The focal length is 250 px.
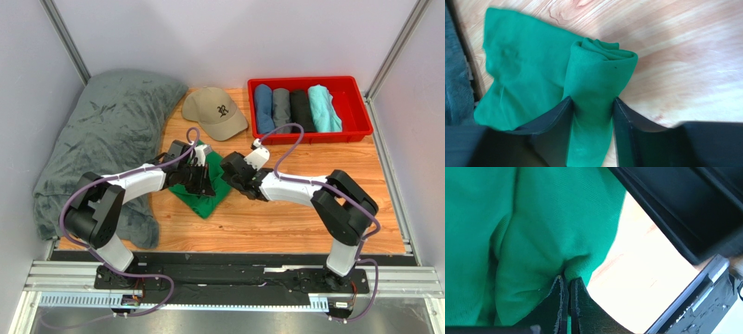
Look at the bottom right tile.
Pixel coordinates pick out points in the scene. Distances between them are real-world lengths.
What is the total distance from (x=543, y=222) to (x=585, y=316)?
0.068 metres

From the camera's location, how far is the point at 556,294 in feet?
0.353

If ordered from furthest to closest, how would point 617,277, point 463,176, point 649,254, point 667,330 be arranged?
point 667,330 → point 649,254 → point 617,277 → point 463,176

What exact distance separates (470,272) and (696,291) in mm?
324

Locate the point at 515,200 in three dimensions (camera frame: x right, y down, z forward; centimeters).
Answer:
(-4.6, -3.0, 14.1)

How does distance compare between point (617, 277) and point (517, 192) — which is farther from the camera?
point (617, 277)

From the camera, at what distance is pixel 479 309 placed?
0.152m

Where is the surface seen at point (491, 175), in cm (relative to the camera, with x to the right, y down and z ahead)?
(-5.8, -4.2, 13.2)

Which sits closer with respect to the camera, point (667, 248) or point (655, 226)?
point (655, 226)

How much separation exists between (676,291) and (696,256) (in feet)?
0.803

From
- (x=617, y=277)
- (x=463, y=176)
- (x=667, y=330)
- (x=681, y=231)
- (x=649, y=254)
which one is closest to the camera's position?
(x=681, y=231)

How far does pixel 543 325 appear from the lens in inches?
2.96

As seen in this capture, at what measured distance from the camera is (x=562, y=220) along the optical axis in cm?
13.4

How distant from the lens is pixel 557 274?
141mm

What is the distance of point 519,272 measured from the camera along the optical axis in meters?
0.142

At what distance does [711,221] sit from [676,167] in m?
0.024

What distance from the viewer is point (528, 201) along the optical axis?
137 mm

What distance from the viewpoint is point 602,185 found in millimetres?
135

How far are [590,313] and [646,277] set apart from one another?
19.1 cm

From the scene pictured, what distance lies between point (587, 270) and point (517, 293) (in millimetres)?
45

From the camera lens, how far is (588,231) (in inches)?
5.52

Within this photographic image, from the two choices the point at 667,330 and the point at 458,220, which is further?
the point at 667,330

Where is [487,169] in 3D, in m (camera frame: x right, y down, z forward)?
(-0.059, -0.045, 0.131)
